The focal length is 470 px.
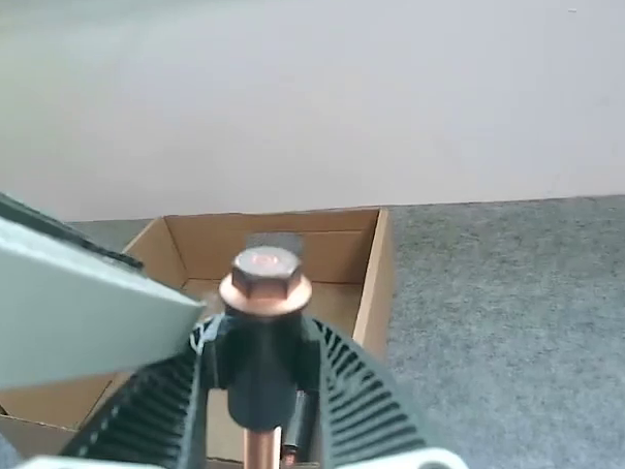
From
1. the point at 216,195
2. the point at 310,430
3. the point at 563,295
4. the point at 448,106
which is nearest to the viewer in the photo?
the point at 310,430

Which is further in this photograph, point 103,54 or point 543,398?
point 103,54

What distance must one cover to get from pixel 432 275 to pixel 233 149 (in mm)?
214

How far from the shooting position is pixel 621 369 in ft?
0.852

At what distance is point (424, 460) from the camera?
0.076 m

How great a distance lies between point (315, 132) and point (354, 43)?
8.1 cm

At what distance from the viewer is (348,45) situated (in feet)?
1.200

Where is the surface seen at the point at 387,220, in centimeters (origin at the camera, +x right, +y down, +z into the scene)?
(4.8, -0.9, 30.2)

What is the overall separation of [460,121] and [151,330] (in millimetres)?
349

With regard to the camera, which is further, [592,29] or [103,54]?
[103,54]

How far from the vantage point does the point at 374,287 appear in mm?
253

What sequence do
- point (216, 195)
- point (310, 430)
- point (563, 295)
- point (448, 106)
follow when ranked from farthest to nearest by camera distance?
point (216, 195) → point (448, 106) → point (563, 295) → point (310, 430)

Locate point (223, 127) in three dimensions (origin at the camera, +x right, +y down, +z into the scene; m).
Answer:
(-0.081, -0.098, 0.427)

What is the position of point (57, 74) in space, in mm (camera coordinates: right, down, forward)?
(-236, -148, 431)

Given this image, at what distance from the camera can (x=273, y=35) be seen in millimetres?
372

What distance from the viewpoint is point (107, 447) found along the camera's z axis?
0.079m

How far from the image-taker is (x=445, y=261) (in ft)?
1.187

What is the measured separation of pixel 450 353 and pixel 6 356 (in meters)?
0.269

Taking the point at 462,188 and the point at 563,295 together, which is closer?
the point at 563,295

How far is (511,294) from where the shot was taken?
32.1cm

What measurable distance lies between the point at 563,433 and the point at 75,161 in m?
0.477

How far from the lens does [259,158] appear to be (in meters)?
0.436

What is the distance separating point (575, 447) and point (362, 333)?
0.384 feet
